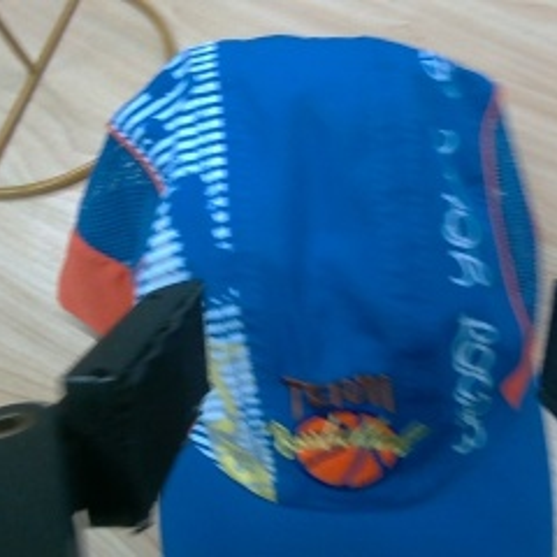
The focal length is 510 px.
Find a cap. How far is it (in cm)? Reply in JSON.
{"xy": [305, 182], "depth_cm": 13.8}
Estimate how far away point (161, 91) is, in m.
0.156
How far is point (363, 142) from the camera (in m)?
0.139
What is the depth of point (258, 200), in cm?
13.6
